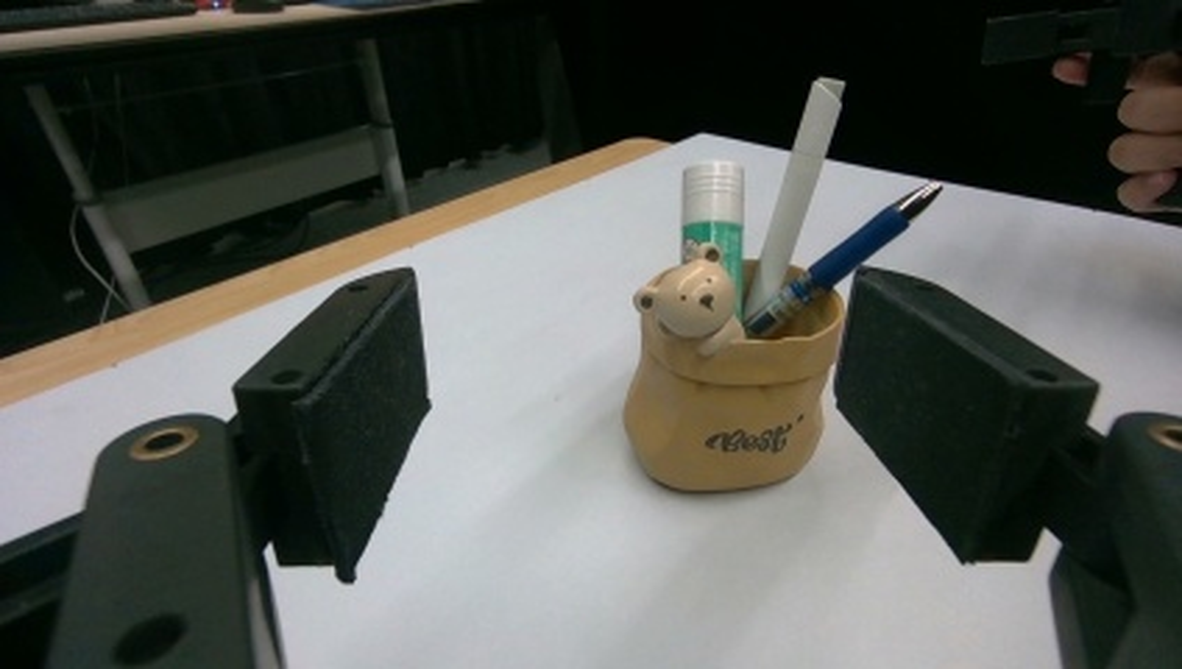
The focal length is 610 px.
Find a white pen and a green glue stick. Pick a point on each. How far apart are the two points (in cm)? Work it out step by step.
White pen: pixel (823, 107), depth ≈ 22.8 cm
Green glue stick: pixel (712, 179), depth ≈ 24.6 cm
Gap across the image ≈ 4.5 cm
Depth gap = 24.6 − 22.8 = 1.8 cm
Distance = √(gap across the image² + depth gap²) = √(4.5² + 1.8²) = 4.8 cm
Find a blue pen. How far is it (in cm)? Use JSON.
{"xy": [887, 224], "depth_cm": 22.3}
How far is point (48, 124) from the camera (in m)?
1.236
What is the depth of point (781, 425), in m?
0.237
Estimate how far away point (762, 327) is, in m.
0.255
